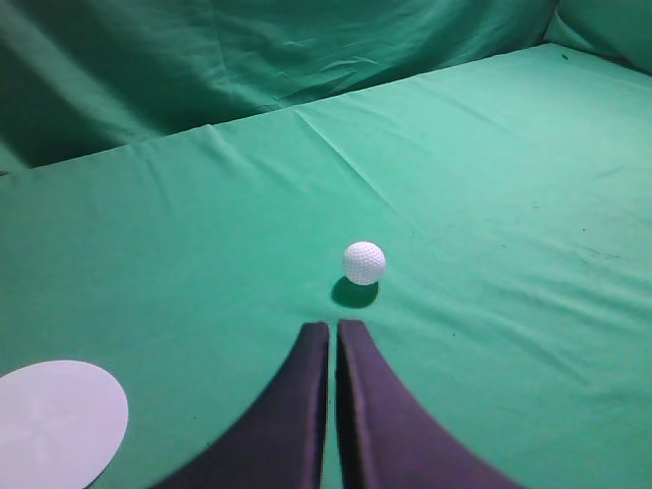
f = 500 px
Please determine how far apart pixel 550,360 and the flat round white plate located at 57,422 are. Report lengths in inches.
13.8 inches
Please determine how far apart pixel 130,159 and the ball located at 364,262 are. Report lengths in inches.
12.9 inches
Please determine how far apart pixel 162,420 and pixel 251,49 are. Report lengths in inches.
17.9 inches
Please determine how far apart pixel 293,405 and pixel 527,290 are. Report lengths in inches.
15.5 inches
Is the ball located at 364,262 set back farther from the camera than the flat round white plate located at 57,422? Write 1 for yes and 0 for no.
1
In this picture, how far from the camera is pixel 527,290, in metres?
0.432 metres
